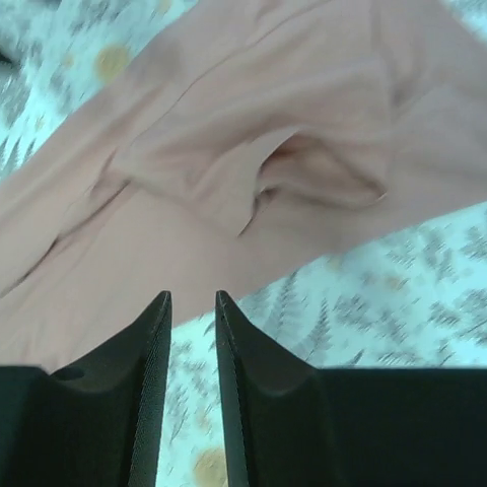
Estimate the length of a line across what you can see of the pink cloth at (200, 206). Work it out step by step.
Real size ≈ 22.2 cm
Edge pixels: (140, 54), (237, 296)
Size in pixels = √((237 - 140)² + (296 - 54)²) = 261 px
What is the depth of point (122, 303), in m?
0.351
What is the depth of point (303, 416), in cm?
4.0
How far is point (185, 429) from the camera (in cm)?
32.5
